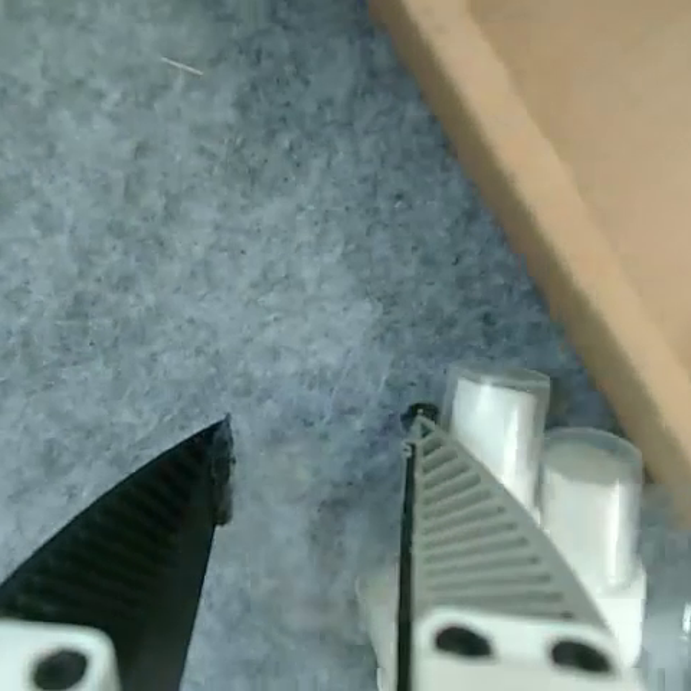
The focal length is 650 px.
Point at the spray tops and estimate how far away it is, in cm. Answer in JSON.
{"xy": [495, 418], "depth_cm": 11.1}
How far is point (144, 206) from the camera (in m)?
0.122
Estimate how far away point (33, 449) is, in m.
0.143
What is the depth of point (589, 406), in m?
0.126
